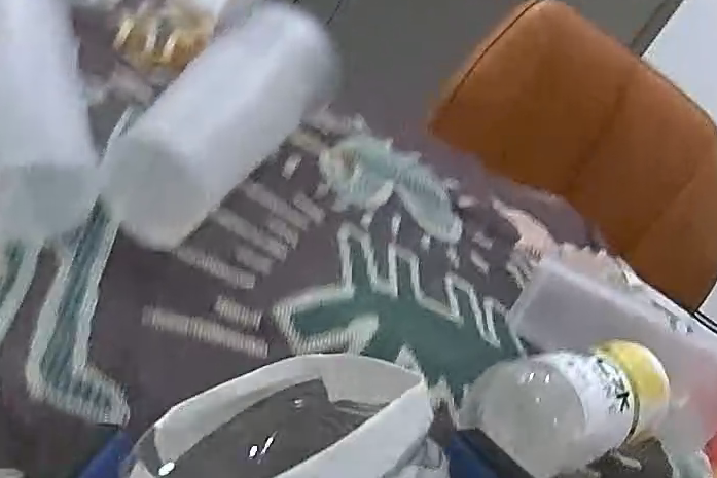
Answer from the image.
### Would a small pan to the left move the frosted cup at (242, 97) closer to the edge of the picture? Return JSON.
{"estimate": "no"}

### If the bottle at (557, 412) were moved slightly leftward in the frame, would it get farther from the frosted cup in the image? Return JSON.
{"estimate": "no"}

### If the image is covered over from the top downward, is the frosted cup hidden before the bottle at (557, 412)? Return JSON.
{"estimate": "yes"}

